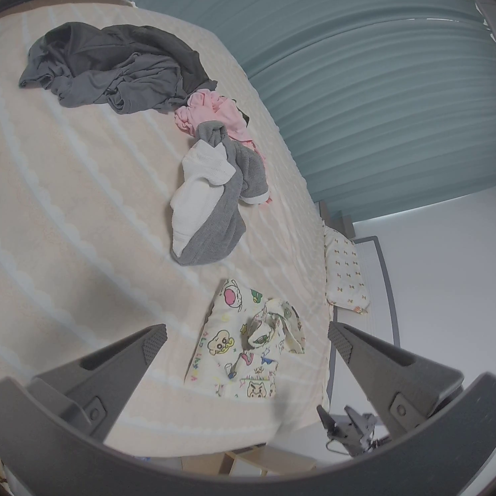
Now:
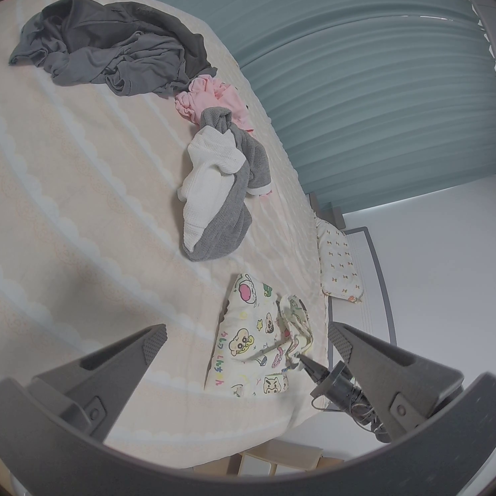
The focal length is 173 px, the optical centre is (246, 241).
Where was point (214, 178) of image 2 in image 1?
[201, 189]
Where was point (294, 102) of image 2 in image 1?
[303, 110]
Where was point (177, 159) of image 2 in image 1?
[172, 171]
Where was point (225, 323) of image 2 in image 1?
[208, 324]
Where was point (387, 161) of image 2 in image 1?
[398, 169]
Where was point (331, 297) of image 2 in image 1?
[336, 307]
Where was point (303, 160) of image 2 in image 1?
[313, 168]
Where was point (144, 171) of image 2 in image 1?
[140, 183]
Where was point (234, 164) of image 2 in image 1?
[222, 176]
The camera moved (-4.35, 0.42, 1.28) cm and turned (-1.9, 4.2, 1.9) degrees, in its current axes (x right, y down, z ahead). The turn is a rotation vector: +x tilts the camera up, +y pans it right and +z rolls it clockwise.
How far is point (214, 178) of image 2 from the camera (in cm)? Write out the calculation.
In image 1: (201, 189)
Lens distortion: small
With the camera's turn undone = (201, 189) rotated by (1.9, -4.2, -1.9) degrees = (185, 183)
Disparity in x = 185 - 214 = -29 px
Pixels from centre = 185 - 246 = -61 px
Depth = (focal length * move right - pixels from centre * move ahead) / disparity = (173 * (-4.35) - (-61) * 1.28) / (-29) = (-752.55 - (-78.08)) / (-29) = -674.47 / (-29) = 23.3 cm
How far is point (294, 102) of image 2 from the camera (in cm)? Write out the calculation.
In image 1: (303, 110)
Lens distortion: too large to triangulate
Depth ≈ 107.3 cm
